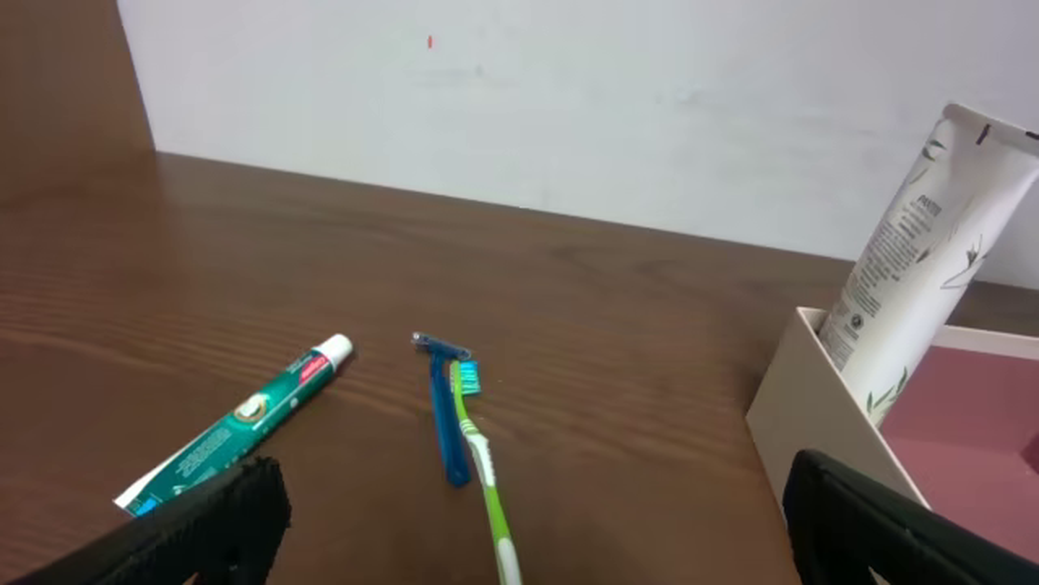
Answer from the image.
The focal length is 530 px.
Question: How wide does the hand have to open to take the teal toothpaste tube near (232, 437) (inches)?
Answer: 0.9 inches

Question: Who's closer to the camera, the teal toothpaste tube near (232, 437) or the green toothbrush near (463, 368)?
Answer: the teal toothpaste tube

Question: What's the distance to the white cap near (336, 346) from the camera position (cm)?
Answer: 34.7 centimetres

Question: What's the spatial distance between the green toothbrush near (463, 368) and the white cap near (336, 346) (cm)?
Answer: 8.4 centimetres

